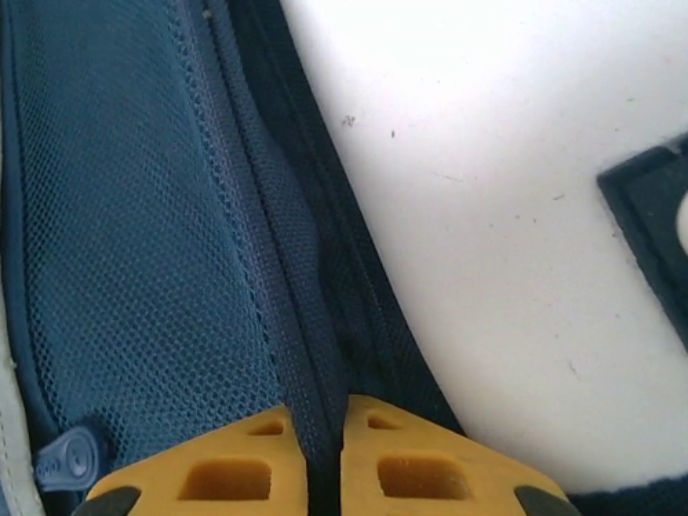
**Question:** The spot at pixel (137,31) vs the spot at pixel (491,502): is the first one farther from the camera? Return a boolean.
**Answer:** true

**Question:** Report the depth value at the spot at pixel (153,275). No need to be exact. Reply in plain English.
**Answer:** From the lens, the spot at pixel (153,275) is about 11 centimetres away.

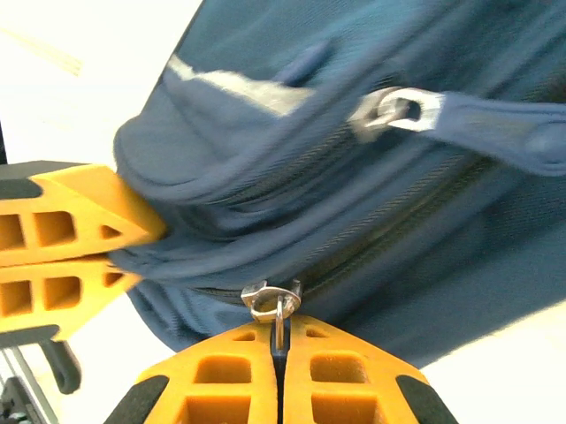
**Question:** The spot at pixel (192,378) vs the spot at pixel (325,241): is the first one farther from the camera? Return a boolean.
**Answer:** false

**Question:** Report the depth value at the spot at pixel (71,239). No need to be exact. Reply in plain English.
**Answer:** From the lens, the spot at pixel (71,239) is about 9 centimetres away.

